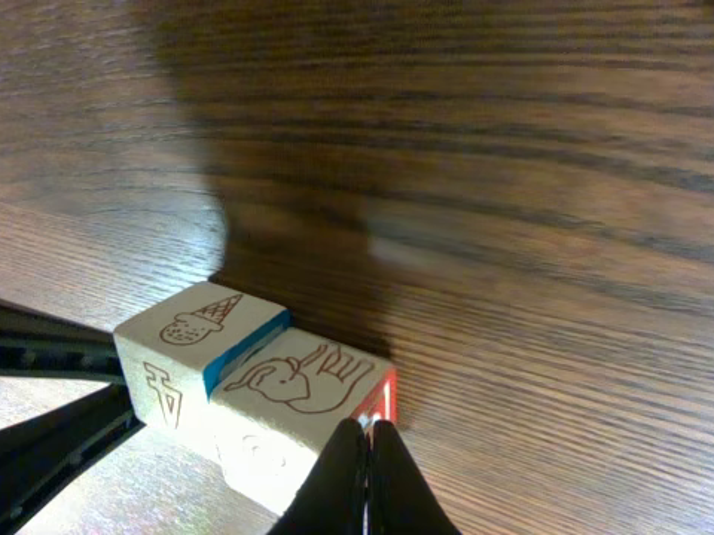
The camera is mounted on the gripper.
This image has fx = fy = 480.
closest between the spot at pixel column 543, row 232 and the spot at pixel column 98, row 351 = spot at pixel column 543, row 232
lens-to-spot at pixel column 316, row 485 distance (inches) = 2.6
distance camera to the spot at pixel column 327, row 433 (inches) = 3.7
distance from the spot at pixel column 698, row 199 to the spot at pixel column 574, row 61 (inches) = 1.1
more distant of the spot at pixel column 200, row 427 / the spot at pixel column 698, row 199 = spot at pixel column 200, row 427
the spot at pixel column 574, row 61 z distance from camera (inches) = 2.9
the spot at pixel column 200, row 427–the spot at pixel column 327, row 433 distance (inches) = 1.4
